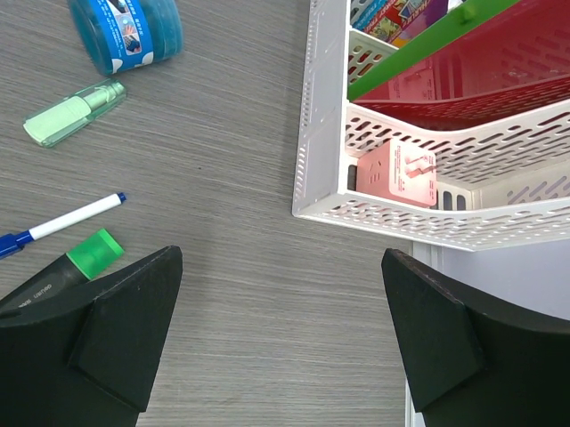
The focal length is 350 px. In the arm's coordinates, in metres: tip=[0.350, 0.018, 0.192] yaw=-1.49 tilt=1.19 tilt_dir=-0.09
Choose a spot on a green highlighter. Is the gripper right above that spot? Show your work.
Green highlighter: at (80, 262)
Going straight down, the gripper lands at: (207, 285)
Gap right in the image ≈ -0.098 m
Gap up in the image ≈ 0.011 m
Image right, in the arm's axes = (cos(yaw), sin(yaw)) = (cos(-1.49), sin(-1.49)) = (0.081, -0.997)
Image up, in the arm's axes = (-sin(yaw), cos(yaw)) = (0.997, 0.081)
Move = gap right × image right + gap up × image up = -0.098 × (0.081, -0.997) + 0.011 × (0.997, 0.081) = (0.003, 0.099) m
Target = tip + move = (0.350, 0.018) + (0.003, 0.099) = (0.353, 0.117) m
Length of the move = √(0.003² + 0.099²) = 0.099 m
Lined up (within 0.02 m)? 0.099 ≥ 0.02, so no
